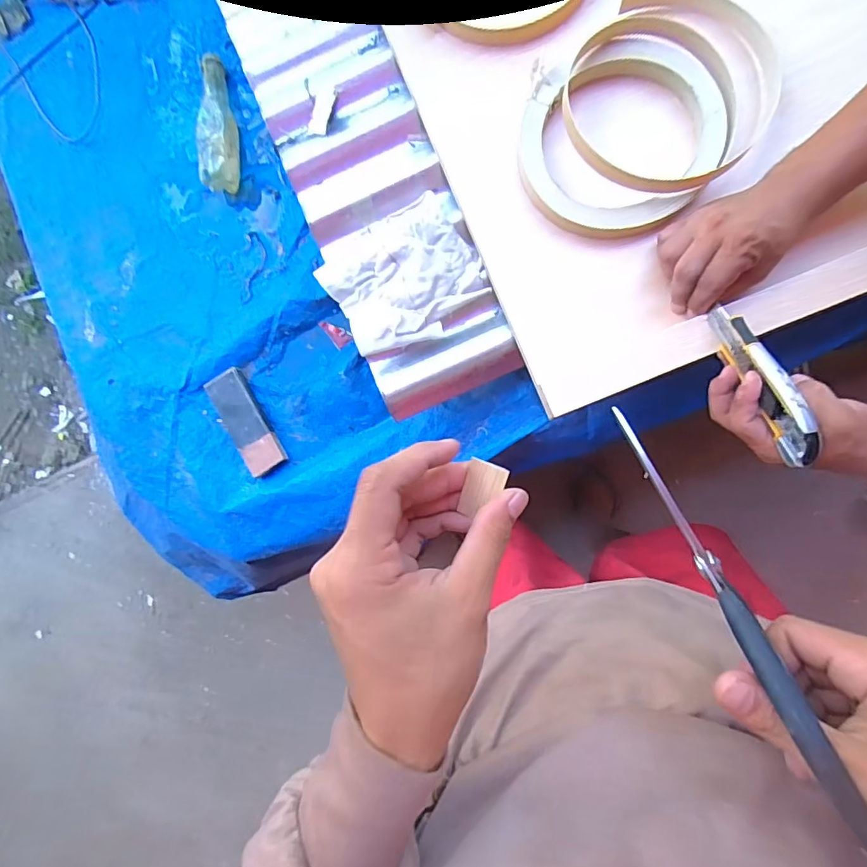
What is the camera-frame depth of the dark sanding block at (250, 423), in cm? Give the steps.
Edges: (220, 374), (272, 471)
Actual size across the line of sight ≈ 15.3 cm
Size in the image = √((272 − 220)² + (471 − 374)²) = 110 px
Focal length ≈ 500 px
Distance from the camera = focal length × actual size ÷ size in the image = 500 × 15.3 ÷ 110 = 69.5 cm
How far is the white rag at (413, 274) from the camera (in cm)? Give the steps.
Edges: (323, 289), (460, 211)
Actual size across the line of sight ≈ 17.5 cm
Size in the image = √((460 − 323)² + (289 − 211)²) = 158 px
Distance from the camera = focal length × actual size ÷ size in the image = 500 × 17.5 ÷ 158 = 55.4 cm
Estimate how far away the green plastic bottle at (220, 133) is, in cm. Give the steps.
Edges: (213, 54), (220, 192)
Actual size across the line of sight ≈ 19.5 cm
Size in the image = √((220 − 213)² + (192 − 54)²) = 138 px
Distance from the camera = focal length × actual size ÷ size in the image = 500 × 19.5 ÷ 138 = 70.7 cm
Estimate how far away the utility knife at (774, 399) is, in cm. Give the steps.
Edges: (718, 307), (813, 463)
Actual size across the line of sight ≈ 15.7 cm
Size in the image = √((813 − 718)² + (463 − 307)²) = 183 px
Distance from the camera = focal length × actual size ÷ size in the image = 500 × 15.7 ÷ 183 = 42.9 cm
